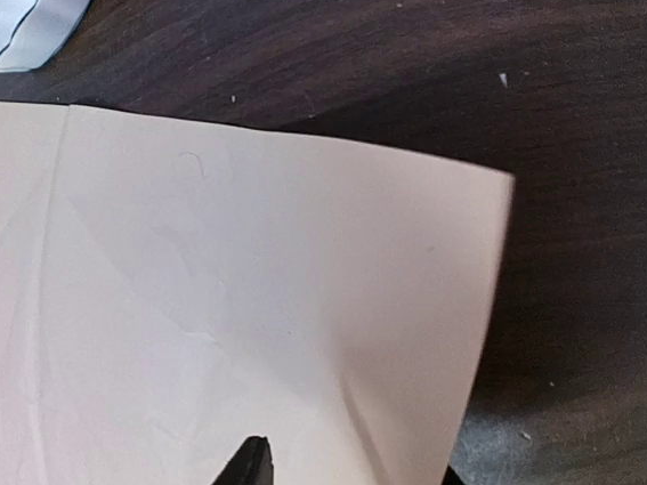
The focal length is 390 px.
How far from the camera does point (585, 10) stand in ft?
0.339

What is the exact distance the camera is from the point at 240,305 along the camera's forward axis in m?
0.150

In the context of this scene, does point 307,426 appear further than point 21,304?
No

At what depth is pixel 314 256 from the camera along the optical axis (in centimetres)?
13.9

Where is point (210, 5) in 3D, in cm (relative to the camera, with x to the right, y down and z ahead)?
(-5.5, -11.5, 15.8)

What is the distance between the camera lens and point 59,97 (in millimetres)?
200

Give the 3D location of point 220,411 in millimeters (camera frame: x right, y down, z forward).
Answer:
(-45, 73, 154)

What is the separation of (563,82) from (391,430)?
0.139 m

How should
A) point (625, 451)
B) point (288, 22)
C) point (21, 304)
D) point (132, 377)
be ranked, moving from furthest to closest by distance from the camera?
point (21, 304)
point (132, 377)
point (288, 22)
point (625, 451)

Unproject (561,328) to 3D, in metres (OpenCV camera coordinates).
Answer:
(0.079, 0.028, 0.110)

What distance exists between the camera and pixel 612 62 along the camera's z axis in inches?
3.99

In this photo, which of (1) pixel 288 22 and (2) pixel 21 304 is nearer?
(1) pixel 288 22

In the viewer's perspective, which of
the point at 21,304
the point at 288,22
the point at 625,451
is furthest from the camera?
the point at 21,304

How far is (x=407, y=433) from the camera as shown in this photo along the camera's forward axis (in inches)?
5.01

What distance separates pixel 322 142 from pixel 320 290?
54 mm

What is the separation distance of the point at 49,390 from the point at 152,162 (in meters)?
0.178

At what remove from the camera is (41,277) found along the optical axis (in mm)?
202

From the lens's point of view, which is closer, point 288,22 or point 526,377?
point 526,377

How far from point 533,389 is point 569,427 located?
2.2cm

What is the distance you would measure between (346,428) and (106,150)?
0.177 meters

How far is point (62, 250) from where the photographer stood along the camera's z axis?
19.3cm

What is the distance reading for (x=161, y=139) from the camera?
0.165m

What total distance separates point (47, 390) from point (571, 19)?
35.0cm
